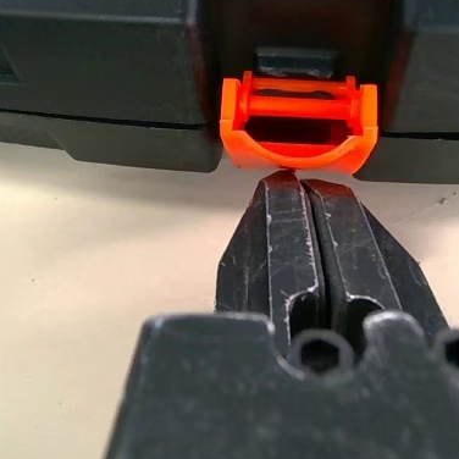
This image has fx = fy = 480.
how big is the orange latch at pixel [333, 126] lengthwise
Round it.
~3 cm
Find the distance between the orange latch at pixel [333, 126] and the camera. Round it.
~9 cm
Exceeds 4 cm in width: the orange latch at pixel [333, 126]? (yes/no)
No
